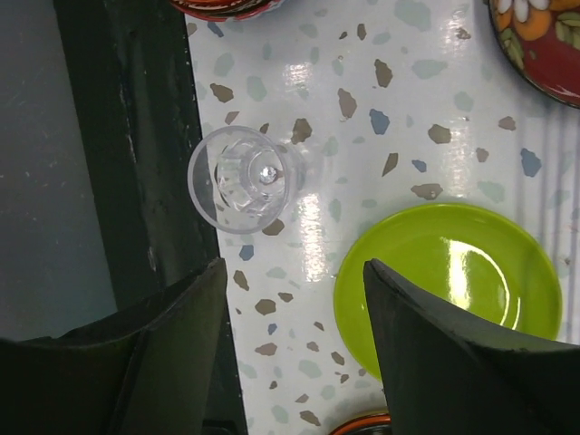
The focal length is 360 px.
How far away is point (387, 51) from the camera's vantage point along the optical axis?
0.787ft

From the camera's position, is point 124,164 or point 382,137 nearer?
point 382,137

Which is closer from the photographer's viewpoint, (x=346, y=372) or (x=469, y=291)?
(x=469, y=291)

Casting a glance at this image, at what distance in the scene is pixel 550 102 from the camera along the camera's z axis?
22.4cm

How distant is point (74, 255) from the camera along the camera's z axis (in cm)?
33.4

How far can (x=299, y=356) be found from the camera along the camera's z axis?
1.005ft

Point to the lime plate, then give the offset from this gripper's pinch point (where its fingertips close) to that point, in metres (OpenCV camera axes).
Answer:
(449, 285), offset (0.113, 0.028, 0.111)

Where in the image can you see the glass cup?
[245,178]

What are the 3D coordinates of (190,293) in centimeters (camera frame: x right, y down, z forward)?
(-3.0, 2.0, 10.2)

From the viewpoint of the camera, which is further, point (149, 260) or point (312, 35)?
point (149, 260)

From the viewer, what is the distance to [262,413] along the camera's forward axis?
1.079 ft

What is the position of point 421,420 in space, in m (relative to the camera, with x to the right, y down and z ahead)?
(0.029, 0.046, 0.081)

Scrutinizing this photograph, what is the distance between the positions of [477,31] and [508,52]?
0.097ft

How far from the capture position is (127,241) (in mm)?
316

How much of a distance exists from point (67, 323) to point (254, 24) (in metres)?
0.331

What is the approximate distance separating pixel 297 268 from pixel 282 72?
15.1 cm

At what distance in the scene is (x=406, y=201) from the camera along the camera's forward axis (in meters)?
0.259

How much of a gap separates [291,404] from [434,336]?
0.285 meters

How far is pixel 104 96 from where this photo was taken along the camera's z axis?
291 millimetres
